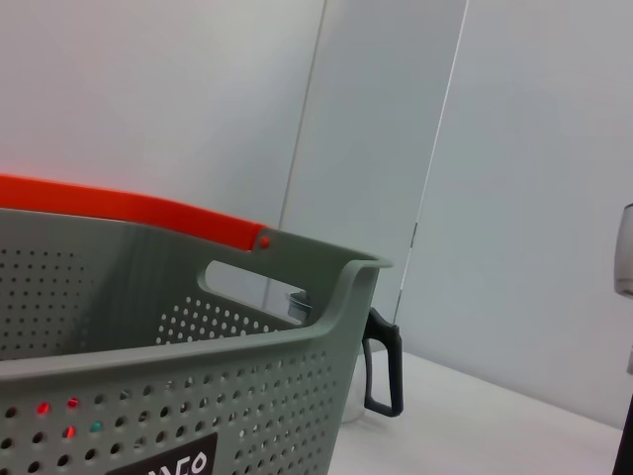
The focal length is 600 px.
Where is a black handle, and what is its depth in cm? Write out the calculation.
Position in the image: (379, 329)
Edges: (380, 314), (385, 415)
Size in pixels = sqrt((385 - 380)^2 + (415 - 314)^2) = 101 px
True size: about 10.3 cm
Depth = focal length * true size / size in pixels = 600 * 10.3 / 101 = 61.2 cm
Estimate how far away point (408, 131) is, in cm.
88.9
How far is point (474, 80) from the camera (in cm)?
95.0
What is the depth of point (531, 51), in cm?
90.5
